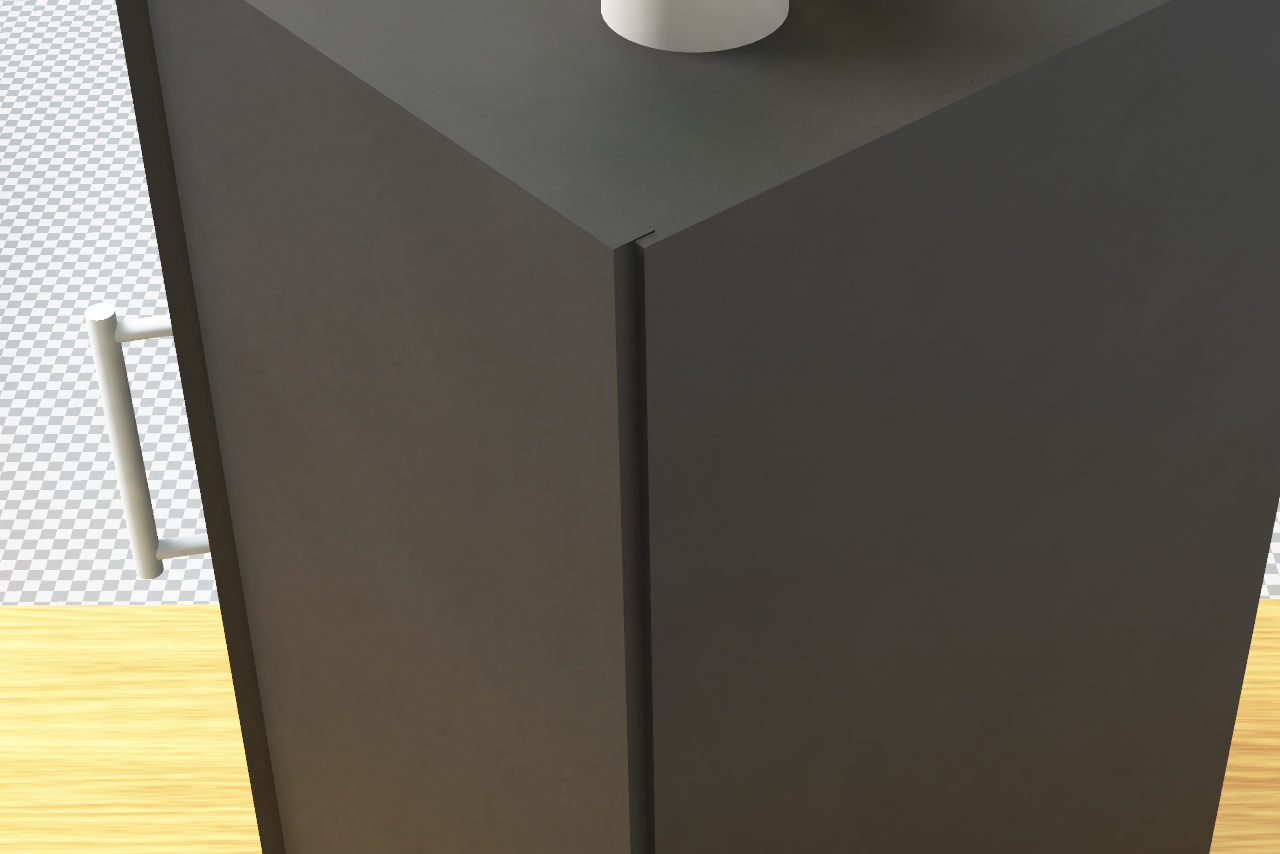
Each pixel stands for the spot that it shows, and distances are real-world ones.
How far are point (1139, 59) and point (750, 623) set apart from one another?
180 millimetres

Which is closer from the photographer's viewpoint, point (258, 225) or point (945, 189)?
point (945, 189)

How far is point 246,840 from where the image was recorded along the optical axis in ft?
3.567

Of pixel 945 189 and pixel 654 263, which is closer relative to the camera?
pixel 654 263

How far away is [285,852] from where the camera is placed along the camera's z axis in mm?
895

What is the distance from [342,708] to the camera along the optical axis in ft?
2.548

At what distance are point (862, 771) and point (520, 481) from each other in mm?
162

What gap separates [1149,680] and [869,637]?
17.2 centimetres

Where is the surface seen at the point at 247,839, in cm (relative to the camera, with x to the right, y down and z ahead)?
(-18.2, 19.2, 108.8)

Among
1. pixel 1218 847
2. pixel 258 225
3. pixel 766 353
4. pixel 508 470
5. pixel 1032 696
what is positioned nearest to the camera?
pixel 766 353

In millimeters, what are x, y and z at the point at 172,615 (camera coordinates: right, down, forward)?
(-242, 97, 1210)

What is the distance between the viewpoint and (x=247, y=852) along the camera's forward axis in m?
1.082

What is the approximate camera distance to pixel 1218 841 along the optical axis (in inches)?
42.40

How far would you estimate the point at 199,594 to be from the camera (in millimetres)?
2308

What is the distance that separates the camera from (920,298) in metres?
0.601

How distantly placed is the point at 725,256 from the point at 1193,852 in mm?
448

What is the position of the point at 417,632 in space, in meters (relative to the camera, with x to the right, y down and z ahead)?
(-0.067, 0.061, 0.700)

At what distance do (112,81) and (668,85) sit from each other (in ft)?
8.715

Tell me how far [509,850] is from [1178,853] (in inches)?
11.78

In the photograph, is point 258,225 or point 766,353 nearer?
point 766,353

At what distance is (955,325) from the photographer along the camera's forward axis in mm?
617

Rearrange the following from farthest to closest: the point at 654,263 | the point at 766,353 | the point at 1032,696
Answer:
the point at 1032,696, the point at 766,353, the point at 654,263

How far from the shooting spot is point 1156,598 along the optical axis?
770mm
